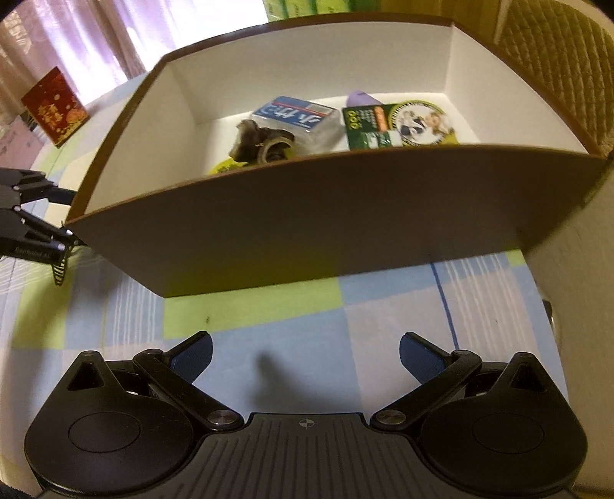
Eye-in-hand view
nearer the camera? the blue-labelled pack @ <297, 117> or the spot at pixel <228, 104>
Options: the spot at pixel <228, 104> | the blue-labelled pack @ <297, 117>
the blue-labelled pack @ <297, 117>
nearer the camera? the spot at pixel <111, 379> or the brown hair clip @ <265, 144>
Options: the brown hair clip @ <265, 144> | the spot at pixel <111, 379>
the spot at pixel <111, 379>
nearer the camera? the spot at pixel <274, 272> or the spot at pixel <144, 369>
Options: the spot at pixel <144, 369> | the spot at pixel <274, 272>
the spot at pixel <144, 369>
nearer the camera? the spot at pixel <517, 235> or the spot at pixel <126, 323>
Options: the spot at pixel <126, 323> | the spot at pixel <517, 235>
the spot at pixel <517, 235>
Estimate the distance between the camera and the spot at pixel <298, 340>.
Options: 19.7 cm | 34.6 cm | 11.2 cm
19.7 cm
